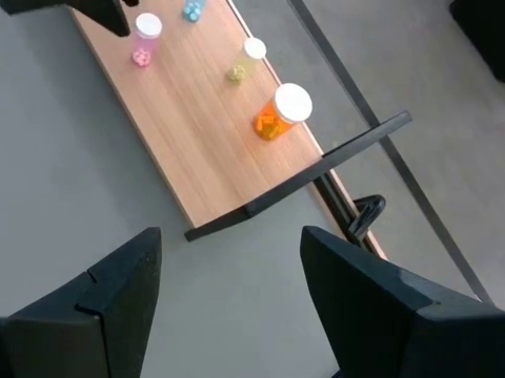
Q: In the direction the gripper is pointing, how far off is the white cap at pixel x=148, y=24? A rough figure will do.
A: ~11in.
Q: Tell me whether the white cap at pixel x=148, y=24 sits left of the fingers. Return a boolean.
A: True
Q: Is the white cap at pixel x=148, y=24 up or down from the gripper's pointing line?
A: Up.
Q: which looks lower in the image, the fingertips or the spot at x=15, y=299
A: The spot at x=15, y=299.
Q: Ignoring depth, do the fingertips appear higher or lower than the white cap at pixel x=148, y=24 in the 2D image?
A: Lower.
